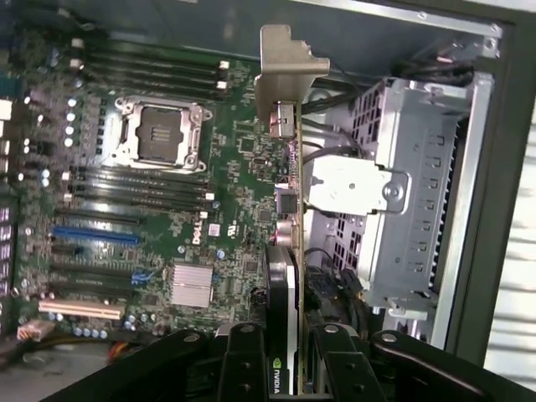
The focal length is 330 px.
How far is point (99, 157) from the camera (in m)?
0.350
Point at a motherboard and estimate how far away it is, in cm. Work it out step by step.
Position in the image: (149, 165)
Endpoints: (149, 336), (150, 46)
Size in pixels = sqrt((150 - 149)^2 + (336 - 46)^2) = 290 px
Actual size: about 31.3 cm
Distance from the camera = focal length * actual size / size in pixels = 330 * 31.3 / 290 = 35.6 cm
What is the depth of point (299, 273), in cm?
13.4
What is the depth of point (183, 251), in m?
0.363
